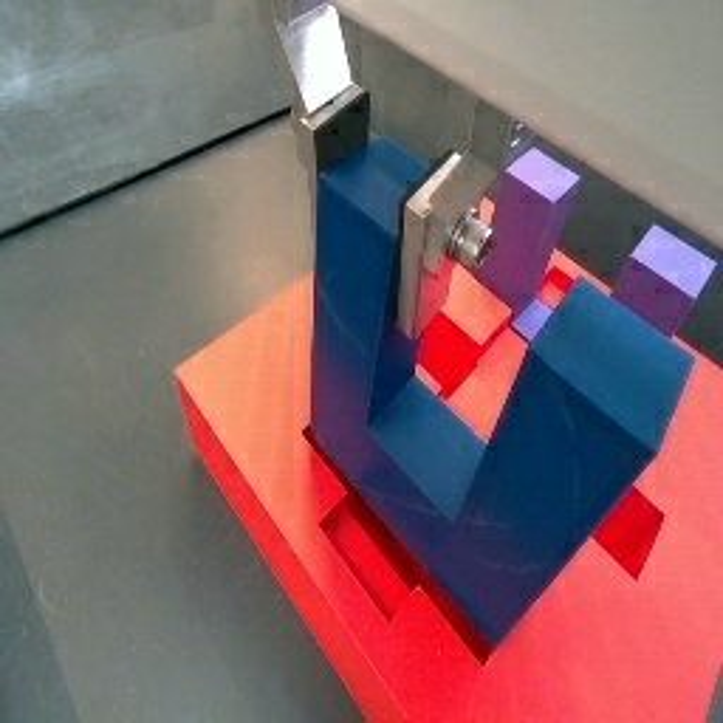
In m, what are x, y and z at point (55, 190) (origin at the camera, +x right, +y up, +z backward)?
(-0.240, 0.103, -0.350)

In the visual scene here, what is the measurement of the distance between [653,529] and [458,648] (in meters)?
0.11

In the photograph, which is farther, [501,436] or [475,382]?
[475,382]

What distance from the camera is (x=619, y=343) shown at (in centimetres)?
10.7

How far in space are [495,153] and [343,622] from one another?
0.431ft

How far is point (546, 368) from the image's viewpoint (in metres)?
0.10

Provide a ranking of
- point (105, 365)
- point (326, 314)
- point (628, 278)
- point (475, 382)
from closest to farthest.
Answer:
1. point (326, 314)
2. point (628, 278)
3. point (475, 382)
4. point (105, 365)

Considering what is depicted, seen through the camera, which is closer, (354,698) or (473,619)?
(473,619)

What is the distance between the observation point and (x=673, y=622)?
17.3 cm

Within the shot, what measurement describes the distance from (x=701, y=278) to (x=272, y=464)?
0.668ft

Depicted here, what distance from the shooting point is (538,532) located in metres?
0.12

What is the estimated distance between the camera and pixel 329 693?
7.85 inches

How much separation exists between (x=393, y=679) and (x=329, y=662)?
6.1cm

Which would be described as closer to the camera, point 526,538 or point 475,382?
point 526,538

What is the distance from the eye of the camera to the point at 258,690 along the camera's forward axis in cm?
19.8

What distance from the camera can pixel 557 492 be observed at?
114 millimetres

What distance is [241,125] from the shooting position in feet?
1.44

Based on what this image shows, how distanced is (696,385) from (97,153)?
0.45 metres

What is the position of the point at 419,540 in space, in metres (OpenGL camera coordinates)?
(0.025, -0.052, -0.170)

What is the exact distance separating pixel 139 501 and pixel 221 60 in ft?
1.11

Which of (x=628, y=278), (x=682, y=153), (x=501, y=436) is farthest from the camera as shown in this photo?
(x=628, y=278)

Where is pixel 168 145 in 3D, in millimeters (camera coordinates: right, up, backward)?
(-169, 148, -400)

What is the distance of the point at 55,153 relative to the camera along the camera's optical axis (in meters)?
0.35
